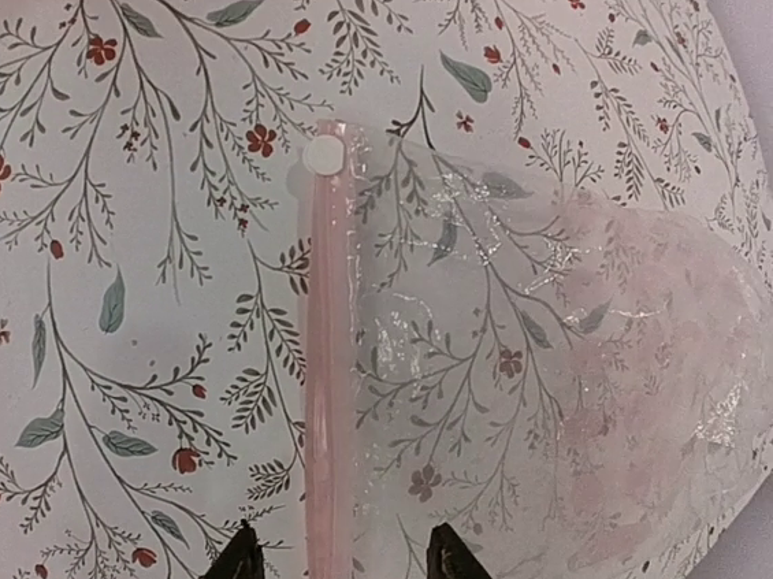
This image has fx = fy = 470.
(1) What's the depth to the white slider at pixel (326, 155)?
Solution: 185 mm
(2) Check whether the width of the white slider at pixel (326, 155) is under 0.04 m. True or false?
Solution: True
